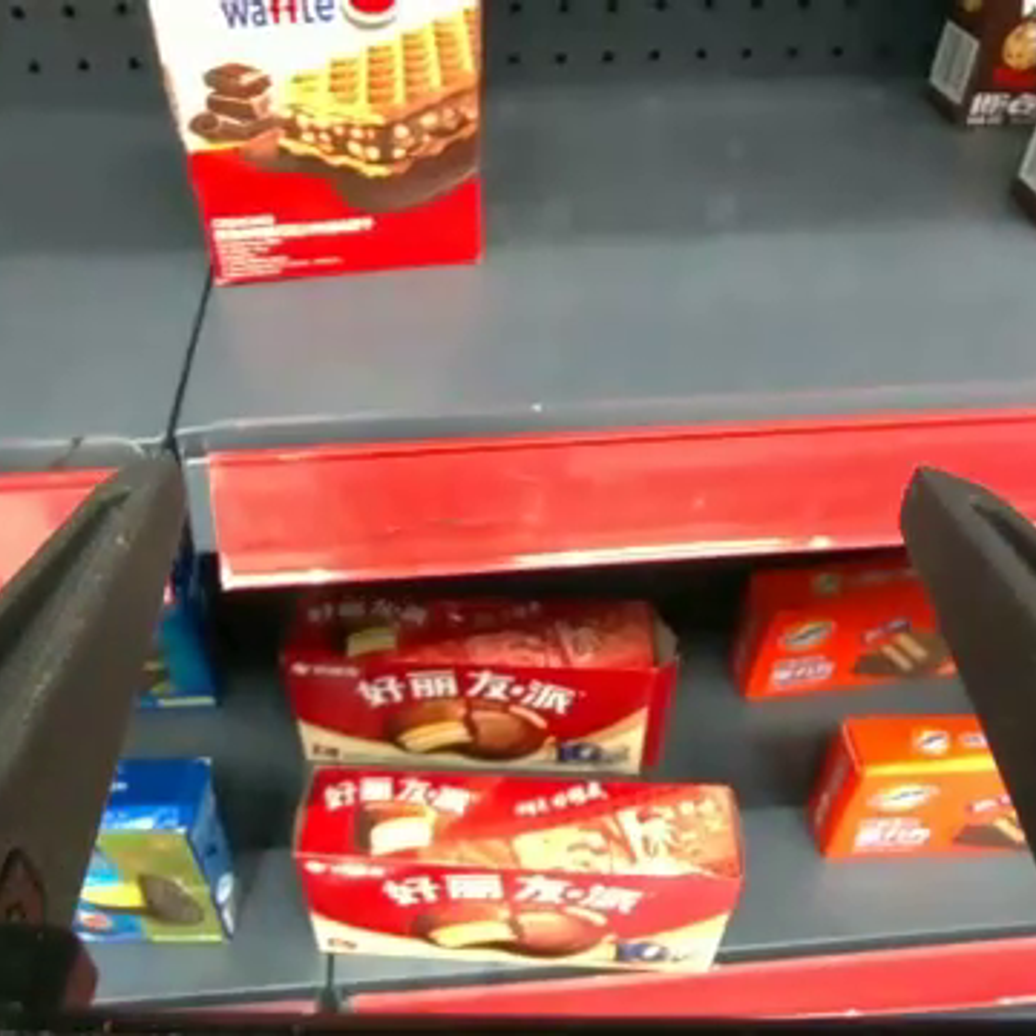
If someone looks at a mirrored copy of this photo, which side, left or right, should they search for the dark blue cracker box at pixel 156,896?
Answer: right
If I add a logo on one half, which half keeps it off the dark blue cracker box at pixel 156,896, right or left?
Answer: right
